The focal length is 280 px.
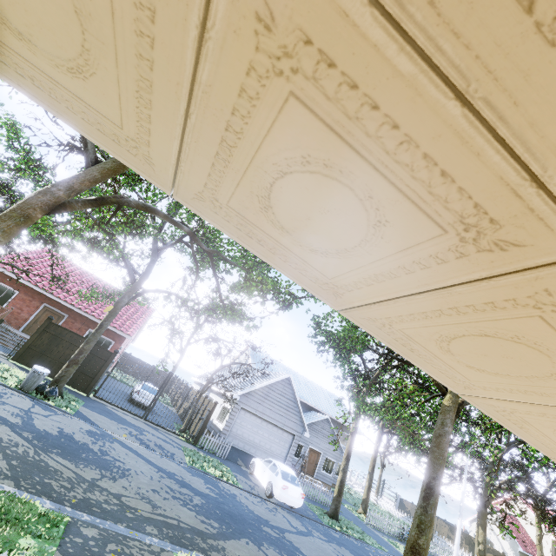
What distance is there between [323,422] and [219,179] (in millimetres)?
31215

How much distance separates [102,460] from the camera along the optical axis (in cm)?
867

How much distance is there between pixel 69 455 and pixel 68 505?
8.39 feet

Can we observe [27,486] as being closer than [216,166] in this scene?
No

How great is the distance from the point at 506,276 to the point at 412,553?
9.39 meters

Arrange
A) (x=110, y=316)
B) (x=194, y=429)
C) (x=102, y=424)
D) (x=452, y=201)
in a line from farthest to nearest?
(x=194, y=429)
(x=110, y=316)
(x=102, y=424)
(x=452, y=201)

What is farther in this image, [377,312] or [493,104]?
[377,312]

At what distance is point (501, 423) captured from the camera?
1.83 metres

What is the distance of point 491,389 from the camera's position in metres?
1.48

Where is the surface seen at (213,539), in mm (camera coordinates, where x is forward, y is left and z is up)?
(7473, 1740, -7041)

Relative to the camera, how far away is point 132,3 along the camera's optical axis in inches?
24.8

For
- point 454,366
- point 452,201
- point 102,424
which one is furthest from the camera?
point 102,424

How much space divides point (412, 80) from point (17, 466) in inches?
376

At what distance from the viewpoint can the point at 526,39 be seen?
423 mm

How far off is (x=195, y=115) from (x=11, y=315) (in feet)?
83.3

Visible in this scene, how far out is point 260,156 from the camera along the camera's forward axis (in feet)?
2.76

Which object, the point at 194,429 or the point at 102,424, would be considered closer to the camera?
the point at 102,424

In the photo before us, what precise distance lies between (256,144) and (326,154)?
8.3 inches

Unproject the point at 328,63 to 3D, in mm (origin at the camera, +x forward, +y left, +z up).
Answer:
(562, -103, 433)

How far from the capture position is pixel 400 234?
0.85 meters

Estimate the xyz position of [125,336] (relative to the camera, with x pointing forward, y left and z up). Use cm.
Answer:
(2075, 1138, -438)

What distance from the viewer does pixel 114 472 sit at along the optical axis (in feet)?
27.4

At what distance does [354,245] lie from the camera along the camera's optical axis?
99 centimetres
